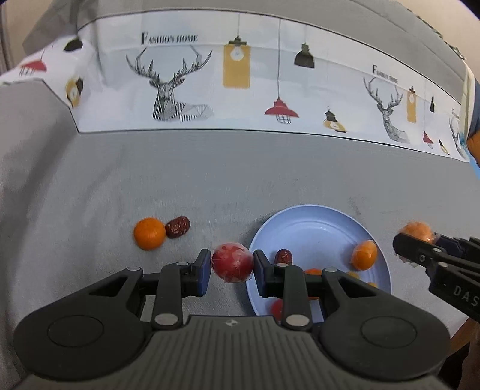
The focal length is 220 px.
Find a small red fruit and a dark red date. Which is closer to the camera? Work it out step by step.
Small red fruit: pixel (232, 262), depth ≈ 14.1 cm
Dark red date: pixel (178, 226), depth ≈ 25.8 cm
Comparison: 14.1 < 25.8
Closer to the camera: small red fruit
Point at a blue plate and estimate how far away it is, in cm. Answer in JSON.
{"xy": [315, 228], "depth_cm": 29.3}
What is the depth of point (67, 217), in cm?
24.9
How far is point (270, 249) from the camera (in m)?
0.266
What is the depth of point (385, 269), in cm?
24.2
